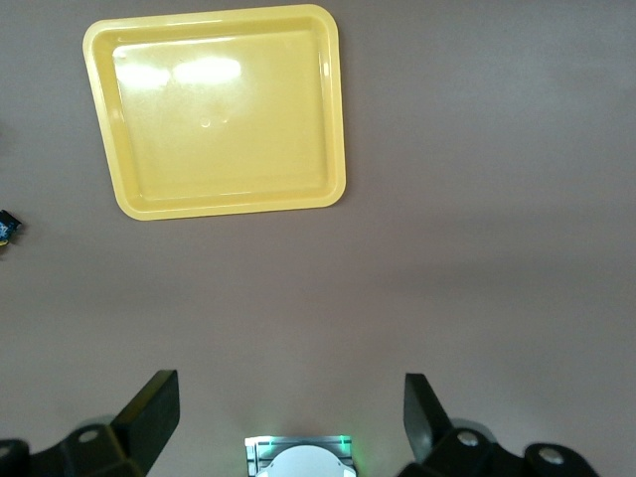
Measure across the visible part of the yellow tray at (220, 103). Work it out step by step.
Real span ≈ 33.1 cm
Edge pixels: (99, 122), (340, 103)
Apparent span = √((340 - 99)² + (122 - 103)²) = 242 px
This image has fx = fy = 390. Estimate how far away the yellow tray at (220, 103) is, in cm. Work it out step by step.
Depth = focal length × real span / apparent span = 390 × 33.1 / 242 = 53.3 cm
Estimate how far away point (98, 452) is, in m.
0.099
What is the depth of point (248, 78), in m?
0.535
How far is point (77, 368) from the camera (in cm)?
66.5
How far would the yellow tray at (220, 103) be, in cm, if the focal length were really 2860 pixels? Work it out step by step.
Depth = focal length × real span / apparent span = 2860 × 33.1 / 242 = 391.2 cm
